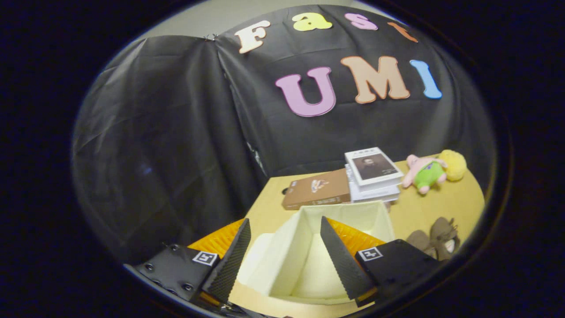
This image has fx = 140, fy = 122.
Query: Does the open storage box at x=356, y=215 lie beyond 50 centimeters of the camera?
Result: no
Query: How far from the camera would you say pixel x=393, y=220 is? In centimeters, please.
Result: 33.4 centimeters
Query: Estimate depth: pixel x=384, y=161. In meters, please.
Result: 0.488 meters
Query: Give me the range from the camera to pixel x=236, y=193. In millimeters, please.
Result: 816 millimeters
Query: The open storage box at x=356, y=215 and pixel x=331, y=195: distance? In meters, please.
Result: 0.175 meters
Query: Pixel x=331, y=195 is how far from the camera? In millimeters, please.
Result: 475 millimeters
